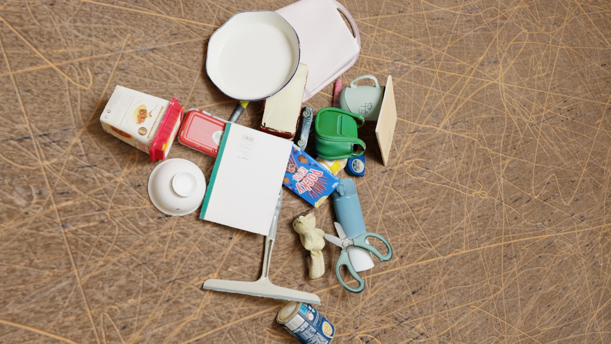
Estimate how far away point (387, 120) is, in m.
1.080
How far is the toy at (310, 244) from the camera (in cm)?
99.3
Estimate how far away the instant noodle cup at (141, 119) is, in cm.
83.0
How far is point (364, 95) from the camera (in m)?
1.026
